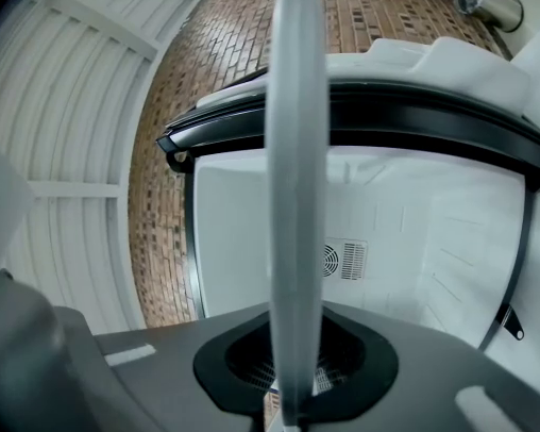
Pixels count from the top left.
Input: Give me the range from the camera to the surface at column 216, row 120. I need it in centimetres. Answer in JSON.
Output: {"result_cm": 13.7}
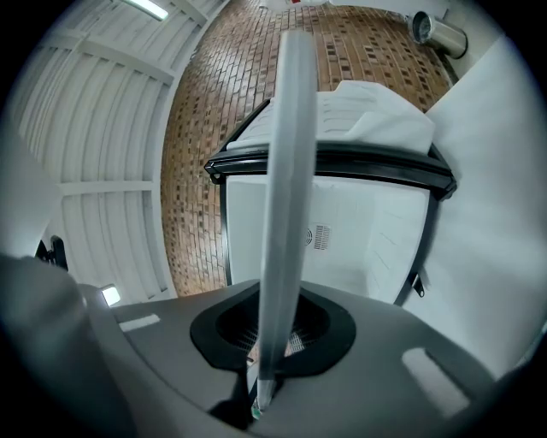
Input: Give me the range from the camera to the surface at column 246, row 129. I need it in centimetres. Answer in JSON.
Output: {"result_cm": 29.1}
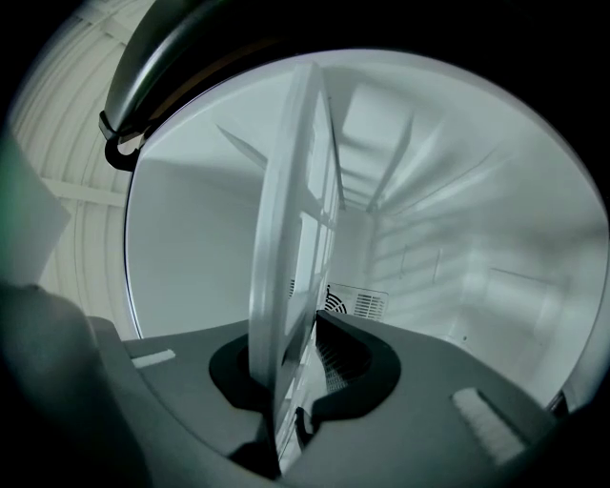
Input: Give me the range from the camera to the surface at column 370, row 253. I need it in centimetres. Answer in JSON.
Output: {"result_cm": 21.4}
